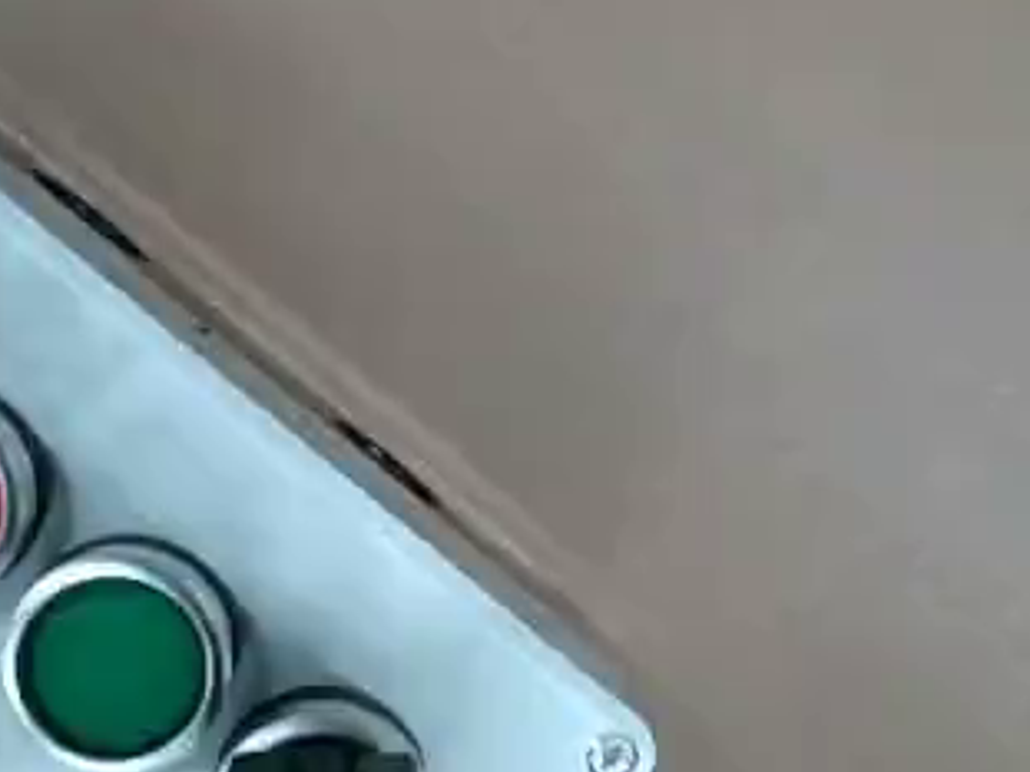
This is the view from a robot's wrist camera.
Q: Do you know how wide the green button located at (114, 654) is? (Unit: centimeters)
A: 2.4 cm, roughly.
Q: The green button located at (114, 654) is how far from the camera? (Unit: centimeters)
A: 16.2 cm, roughly.
